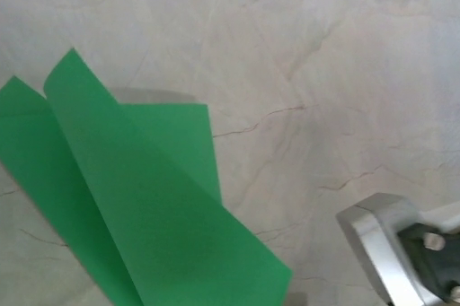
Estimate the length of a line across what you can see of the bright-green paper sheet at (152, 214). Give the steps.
True span ≈ 6.4 cm
Endpoints: (85, 268), (215, 166)
Span in the image = √((215 - 85)² + (268 - 166)²) = 165 px
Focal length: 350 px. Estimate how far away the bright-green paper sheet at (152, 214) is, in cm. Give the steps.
Depth = focal length · true span / span in the image = 350 · 6.4 / 165 = 13.6 cm
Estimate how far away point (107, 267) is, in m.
0.123
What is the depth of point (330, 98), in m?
0.207
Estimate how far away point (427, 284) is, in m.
0.118
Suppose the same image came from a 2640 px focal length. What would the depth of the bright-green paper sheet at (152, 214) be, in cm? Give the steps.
Depth = focal length · true span / span in the image = 2640 · 6.4 / 165 = 102.4 cm
